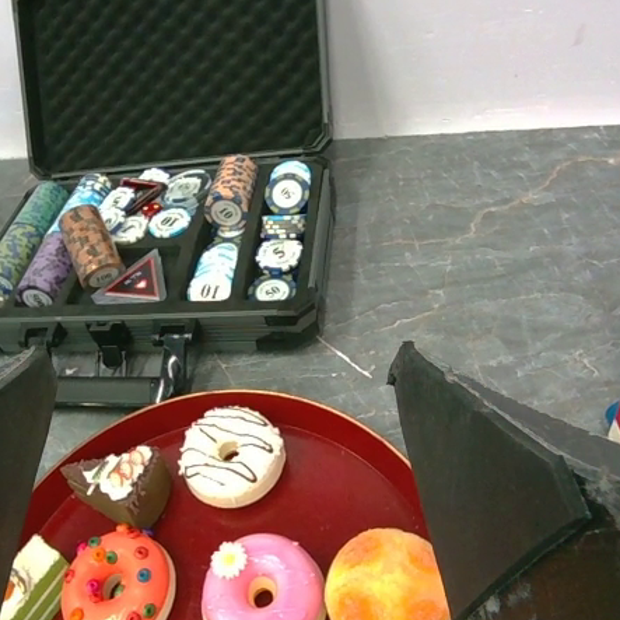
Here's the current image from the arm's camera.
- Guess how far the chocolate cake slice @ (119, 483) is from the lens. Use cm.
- Roughly 37.8 cm
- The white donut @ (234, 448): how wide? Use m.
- Roughly 0.069 m
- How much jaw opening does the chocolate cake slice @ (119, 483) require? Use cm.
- Roughly 5.8 cm
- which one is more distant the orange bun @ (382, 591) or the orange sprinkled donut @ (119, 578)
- The orange sprinkled donut
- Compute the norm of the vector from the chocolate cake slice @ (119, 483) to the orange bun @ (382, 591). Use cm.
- Roughly 16.7 cm
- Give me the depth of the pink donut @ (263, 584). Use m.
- Roughly 0.336 m
